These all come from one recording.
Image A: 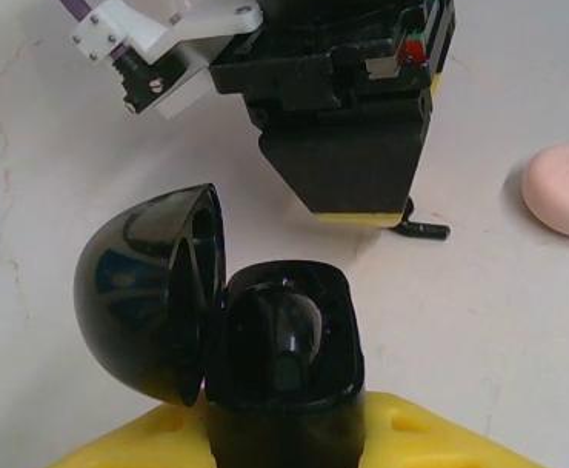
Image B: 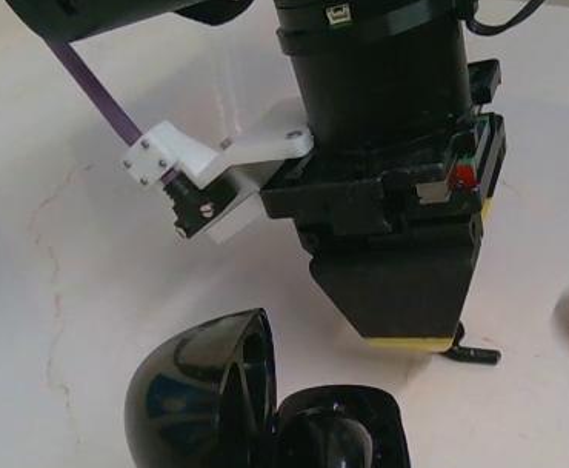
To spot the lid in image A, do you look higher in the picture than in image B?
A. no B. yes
B

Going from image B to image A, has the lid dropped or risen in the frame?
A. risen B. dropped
A

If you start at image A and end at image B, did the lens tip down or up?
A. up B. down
A

